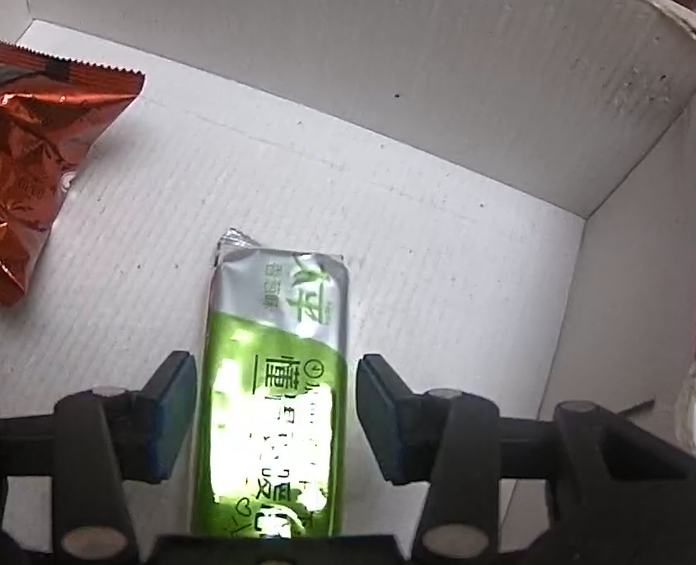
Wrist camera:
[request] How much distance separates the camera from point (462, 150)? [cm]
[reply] About 24.0 cm from the camera.
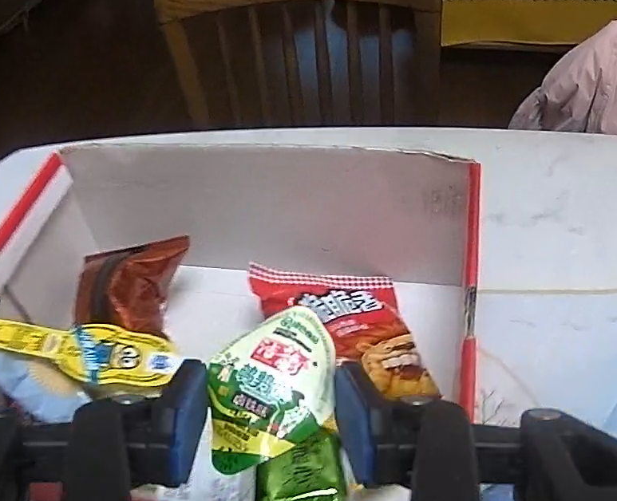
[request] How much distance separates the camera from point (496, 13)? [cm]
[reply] About 174.2 cm from the camera.
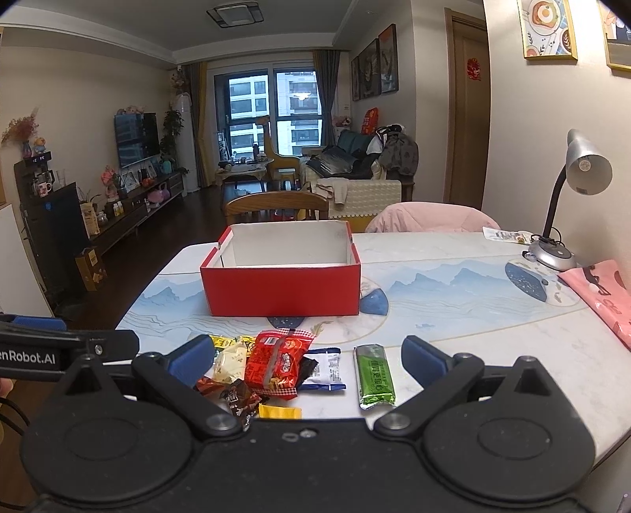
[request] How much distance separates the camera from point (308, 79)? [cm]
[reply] About 437.7 cm from the camera.
